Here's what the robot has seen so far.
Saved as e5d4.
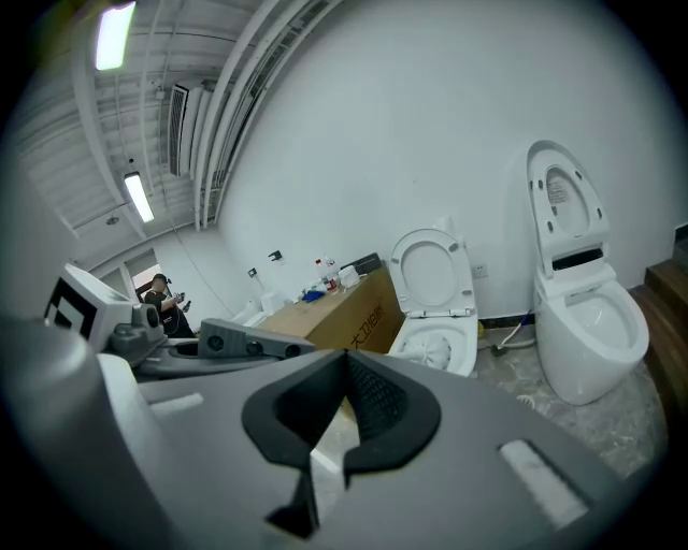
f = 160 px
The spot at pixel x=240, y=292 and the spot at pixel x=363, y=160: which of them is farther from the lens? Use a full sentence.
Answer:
Looking at the spot at pixel x=240, y=292 and the spot at pixel x=363, y=160, the one further back is the spot at pixel x=240, y=292.
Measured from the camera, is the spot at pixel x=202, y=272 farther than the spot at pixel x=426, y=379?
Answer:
Yes
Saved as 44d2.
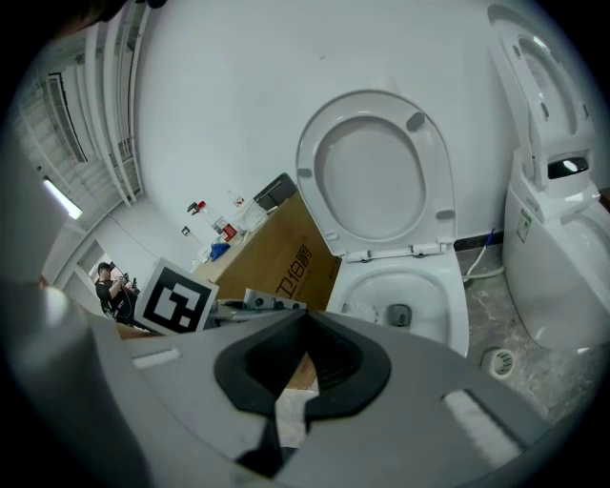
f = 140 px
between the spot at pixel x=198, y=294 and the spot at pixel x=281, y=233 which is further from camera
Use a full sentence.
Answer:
Comparing the spot at pixel x=281, y=233 and the spot at pixel x=198, y=294, the more distant object is the spot at pixel x=281, y=233.
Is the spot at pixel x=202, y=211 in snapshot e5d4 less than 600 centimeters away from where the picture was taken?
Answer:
Yes
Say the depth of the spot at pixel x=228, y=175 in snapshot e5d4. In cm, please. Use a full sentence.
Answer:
The estimated depth of the spot at pixel x=228, y=175 in snapshot e5d4 from the camera is 183 centimeters.
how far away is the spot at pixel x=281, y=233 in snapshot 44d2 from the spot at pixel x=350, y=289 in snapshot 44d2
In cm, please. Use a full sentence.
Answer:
The straight-line distance between the spot at pixel x=350, y=289 in snapshot 44d2 and the spot at pixel x=281, y=233 in snapshot 44d2 is 32 centimeters.
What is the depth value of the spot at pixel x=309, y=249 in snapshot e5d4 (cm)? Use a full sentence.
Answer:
The spot at pixel x=309, y=249 in snapshot e5d4 appears at a camera distance of 154 centimeters.
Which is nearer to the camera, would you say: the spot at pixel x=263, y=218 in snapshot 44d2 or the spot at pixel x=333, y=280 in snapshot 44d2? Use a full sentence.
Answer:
Comparing how far the spot at pixel x=263, y=218 in snapshot 44d2 and the spot at pixel x=333, y=280 in snapshot 44d2 are from the camera, the nearer is the spot at pixel x=263, y=218 in snapshot 44d2.
